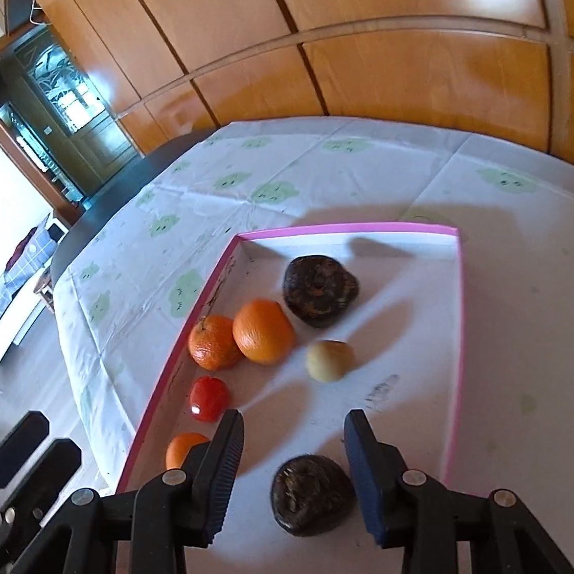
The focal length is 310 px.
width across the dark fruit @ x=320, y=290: 0.050 metres
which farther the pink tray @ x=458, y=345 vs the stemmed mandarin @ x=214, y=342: the stemmed mandarin
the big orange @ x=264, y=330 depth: 0.195 metres
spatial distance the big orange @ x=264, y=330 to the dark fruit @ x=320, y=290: 0.045 metres
